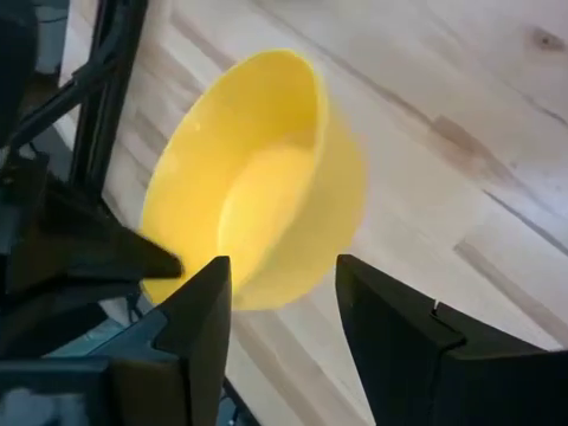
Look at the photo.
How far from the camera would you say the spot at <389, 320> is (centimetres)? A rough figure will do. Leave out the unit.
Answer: 8
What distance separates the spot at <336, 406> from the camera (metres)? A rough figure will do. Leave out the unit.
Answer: 0.37
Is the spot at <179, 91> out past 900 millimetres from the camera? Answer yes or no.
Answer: No.
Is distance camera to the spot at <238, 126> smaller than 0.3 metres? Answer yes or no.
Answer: Yes.
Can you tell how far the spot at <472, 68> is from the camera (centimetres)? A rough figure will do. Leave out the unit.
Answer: 25
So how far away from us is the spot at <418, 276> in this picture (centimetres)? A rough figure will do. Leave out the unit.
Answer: 29
